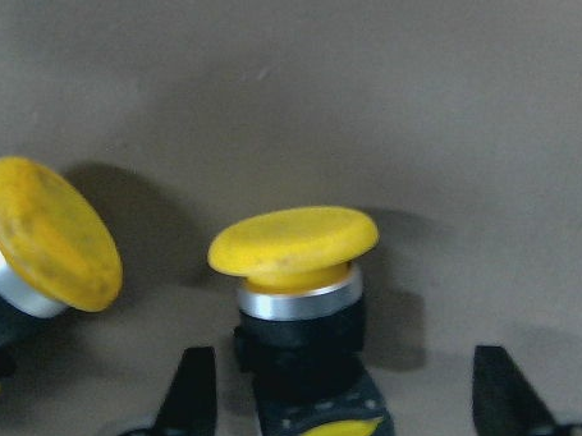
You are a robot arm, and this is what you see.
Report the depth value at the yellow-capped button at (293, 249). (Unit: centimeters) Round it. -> Looks like 13 centimeters.
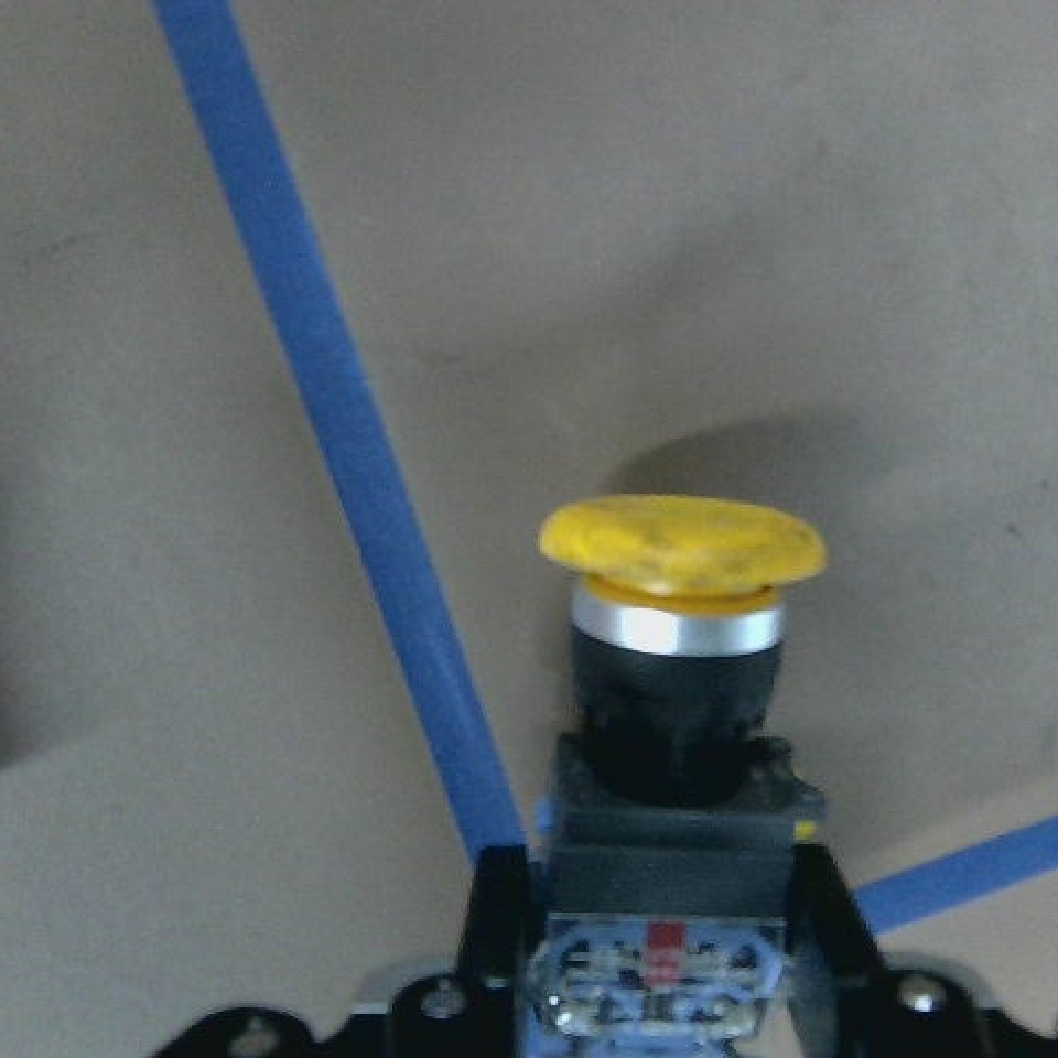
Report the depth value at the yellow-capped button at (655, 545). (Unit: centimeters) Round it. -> Looks like 14 centimeters.
